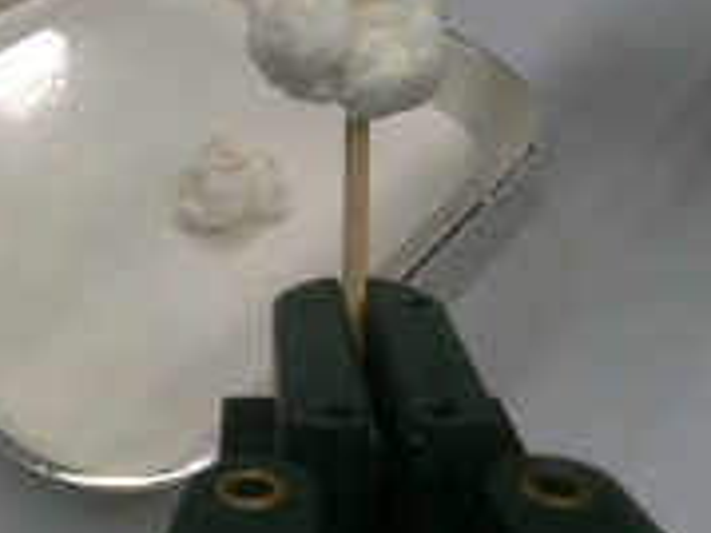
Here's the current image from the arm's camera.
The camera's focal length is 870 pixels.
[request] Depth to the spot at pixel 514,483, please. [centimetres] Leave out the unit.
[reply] 7.1
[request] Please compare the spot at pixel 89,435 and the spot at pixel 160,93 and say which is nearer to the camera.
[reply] spot at pixel 89,435
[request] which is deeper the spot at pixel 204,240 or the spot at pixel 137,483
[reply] spot at pixel 204,240
